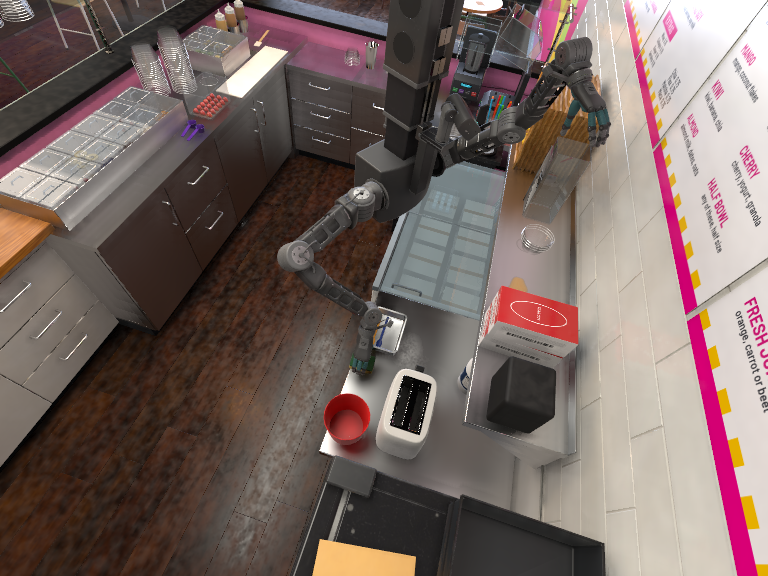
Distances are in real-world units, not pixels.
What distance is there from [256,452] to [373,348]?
3.633ft

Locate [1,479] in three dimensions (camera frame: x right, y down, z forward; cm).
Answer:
(-195.3, 97.8, 198.7)

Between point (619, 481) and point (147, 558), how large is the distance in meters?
2.13

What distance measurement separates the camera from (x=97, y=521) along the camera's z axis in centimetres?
192.9

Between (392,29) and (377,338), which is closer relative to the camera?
(392,29)

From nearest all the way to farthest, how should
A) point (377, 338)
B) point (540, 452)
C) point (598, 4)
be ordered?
point (540, 452) → point (377, 338) → point (598, 4)

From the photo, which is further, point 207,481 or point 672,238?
point 207,481

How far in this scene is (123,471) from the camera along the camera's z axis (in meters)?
2.06

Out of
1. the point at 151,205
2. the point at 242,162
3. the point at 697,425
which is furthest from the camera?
the point at 242,162

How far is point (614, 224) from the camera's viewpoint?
122.1cm

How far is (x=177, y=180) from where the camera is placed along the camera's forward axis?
2183 mm

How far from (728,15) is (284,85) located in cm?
282.3

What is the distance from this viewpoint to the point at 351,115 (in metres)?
3.17

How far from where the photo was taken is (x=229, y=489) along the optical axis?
6.776 feet

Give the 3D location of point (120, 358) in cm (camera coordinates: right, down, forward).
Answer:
(-162.9, 43.6, 240.6)

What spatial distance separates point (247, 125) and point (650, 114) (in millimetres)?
2409

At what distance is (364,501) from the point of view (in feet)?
2.77

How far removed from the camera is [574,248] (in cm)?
147.6

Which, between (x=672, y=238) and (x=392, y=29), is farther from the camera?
(x=392, y=29)

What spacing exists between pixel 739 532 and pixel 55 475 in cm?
272.6

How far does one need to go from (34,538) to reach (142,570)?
0.55 m

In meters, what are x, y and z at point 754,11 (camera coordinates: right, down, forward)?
(0.810, -0.605, 0.851)

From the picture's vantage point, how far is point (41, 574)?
70.64 inches
